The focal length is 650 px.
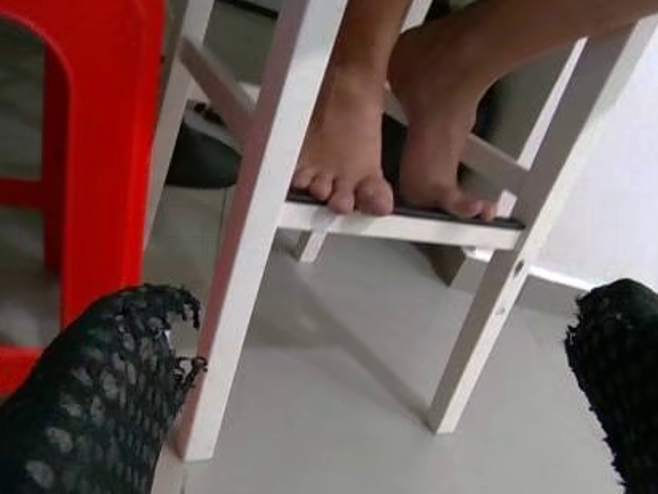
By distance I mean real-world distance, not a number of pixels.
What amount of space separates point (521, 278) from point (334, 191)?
27.9cm

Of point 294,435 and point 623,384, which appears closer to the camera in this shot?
point 623,384

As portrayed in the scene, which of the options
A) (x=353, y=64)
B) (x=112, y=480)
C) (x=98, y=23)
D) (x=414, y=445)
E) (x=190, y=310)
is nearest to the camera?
(x=112, y=480)

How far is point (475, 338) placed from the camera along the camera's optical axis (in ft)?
2.53

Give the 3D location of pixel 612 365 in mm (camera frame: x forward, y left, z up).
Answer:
(88, -38, -16)

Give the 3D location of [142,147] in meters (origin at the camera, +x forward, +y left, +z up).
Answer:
(0.486, 0.140, 0.074)

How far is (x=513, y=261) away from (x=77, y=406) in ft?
2.31

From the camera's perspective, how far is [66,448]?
6.2 centimetres

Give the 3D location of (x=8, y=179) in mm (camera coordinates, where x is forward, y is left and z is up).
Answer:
(775, 385, 80)

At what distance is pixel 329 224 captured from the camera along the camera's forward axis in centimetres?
59.5

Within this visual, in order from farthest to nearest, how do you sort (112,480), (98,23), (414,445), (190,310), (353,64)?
(414,445)
(353,64)
(98,23)
(190,310)
(112,480)

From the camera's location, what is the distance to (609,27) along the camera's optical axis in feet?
1.99

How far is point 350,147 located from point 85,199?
250mm

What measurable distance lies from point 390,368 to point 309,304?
15.8cm

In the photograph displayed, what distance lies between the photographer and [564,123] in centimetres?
67.9

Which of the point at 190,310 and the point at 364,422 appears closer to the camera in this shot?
the point at 190,310

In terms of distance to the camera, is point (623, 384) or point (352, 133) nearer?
point (623, 384)

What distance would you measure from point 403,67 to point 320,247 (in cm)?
46.2

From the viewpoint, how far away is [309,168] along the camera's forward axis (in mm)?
601

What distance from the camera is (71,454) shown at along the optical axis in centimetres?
6.2

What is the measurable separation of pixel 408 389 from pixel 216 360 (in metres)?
0.35

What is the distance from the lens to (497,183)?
759 mm

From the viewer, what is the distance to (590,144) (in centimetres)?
68.5
